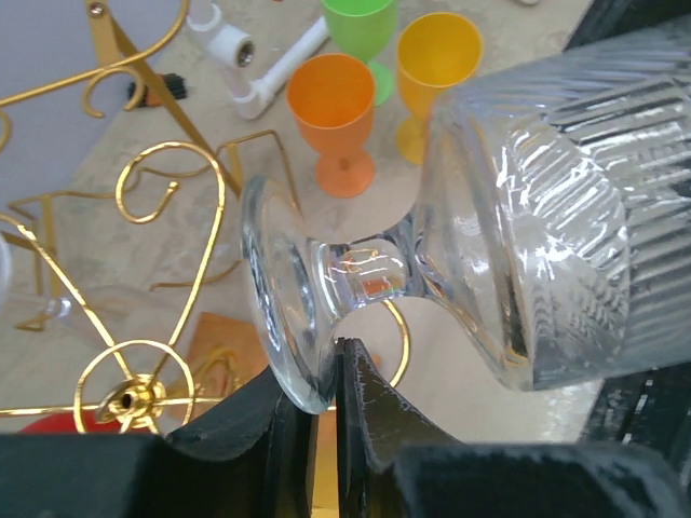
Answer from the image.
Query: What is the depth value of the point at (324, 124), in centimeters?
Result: 49.6
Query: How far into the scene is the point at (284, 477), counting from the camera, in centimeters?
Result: 8.4
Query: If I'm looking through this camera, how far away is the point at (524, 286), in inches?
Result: 3.5
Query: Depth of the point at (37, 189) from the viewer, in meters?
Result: 0.586
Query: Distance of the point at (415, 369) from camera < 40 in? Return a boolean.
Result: True
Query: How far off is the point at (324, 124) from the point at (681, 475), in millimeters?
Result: 517
